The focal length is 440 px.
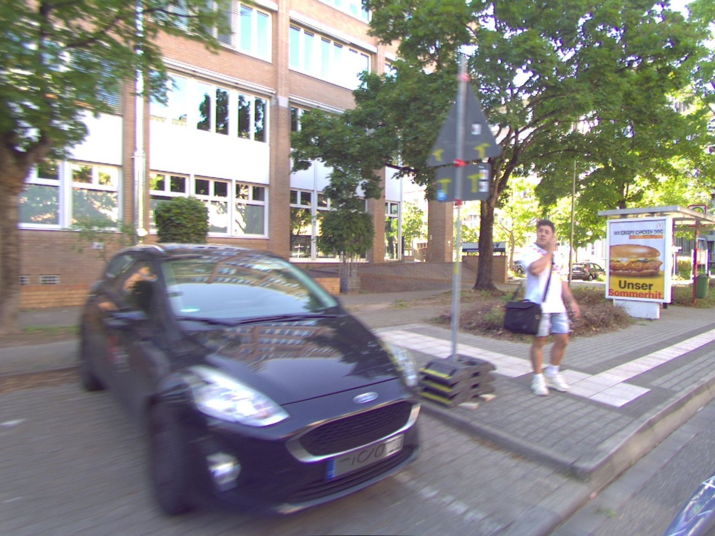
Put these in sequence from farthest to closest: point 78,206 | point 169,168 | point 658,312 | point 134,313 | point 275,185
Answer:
point 275,185 → point 169,168 → point 78,206 → point 658,312 → point 134,313

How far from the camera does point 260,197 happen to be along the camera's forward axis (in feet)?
62.2

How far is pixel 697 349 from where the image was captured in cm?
678

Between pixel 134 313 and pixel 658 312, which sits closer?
pixel 134 313

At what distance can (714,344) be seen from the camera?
7.23 meters

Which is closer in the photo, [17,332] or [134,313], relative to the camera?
[134,313]

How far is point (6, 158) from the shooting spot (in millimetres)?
6221

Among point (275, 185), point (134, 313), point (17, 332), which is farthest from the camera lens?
point (275, 185)

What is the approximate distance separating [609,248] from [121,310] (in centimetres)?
1059

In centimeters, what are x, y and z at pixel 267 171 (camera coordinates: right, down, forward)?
(-371, -385, 1827)

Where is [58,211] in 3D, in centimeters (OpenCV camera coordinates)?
(-932, -169, 1390)

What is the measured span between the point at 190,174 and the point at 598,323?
14011 millimetres

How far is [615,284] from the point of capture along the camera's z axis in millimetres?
10655

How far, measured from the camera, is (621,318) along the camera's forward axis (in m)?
9.39

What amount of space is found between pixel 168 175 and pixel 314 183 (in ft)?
20.5

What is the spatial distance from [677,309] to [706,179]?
15.3m

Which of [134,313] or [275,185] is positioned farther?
[275,185]

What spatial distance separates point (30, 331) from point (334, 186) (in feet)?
29.3

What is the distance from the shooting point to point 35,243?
525 inches

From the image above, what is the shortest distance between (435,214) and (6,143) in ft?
71.2

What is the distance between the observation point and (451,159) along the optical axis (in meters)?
4.25

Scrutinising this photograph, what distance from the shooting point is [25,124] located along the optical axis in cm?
594

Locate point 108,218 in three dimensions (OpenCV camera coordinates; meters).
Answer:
(-6.89, -1.33, 12.29)
